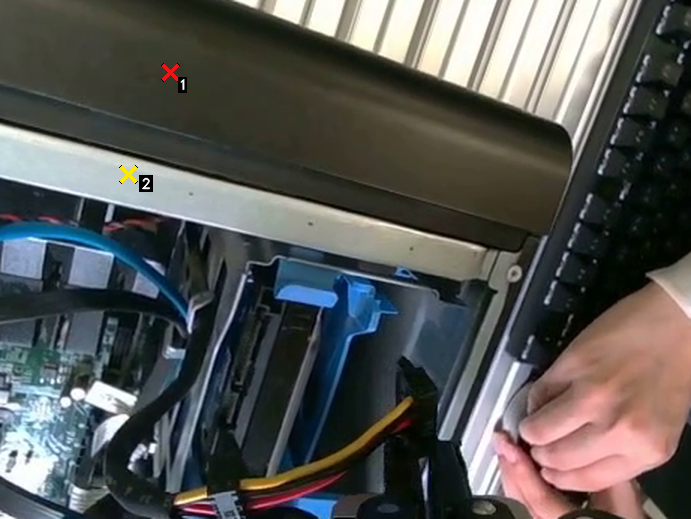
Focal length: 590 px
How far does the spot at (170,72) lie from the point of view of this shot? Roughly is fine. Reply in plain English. It's 122 mm away.
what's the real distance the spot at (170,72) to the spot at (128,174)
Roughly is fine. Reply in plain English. Around 23 mm.
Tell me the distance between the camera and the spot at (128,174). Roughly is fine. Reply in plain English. Around 127 mm.
